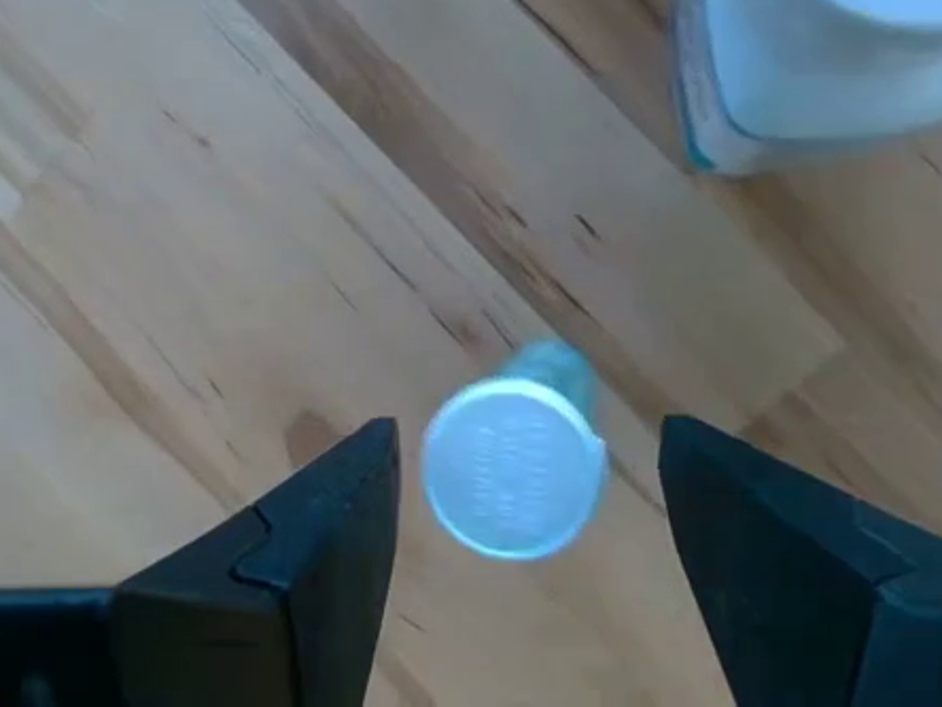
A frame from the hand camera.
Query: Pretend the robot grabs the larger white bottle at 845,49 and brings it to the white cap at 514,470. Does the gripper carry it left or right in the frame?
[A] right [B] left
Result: B
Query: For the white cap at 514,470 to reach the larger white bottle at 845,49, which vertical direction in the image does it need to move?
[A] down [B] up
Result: B
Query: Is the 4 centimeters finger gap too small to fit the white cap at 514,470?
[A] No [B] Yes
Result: A
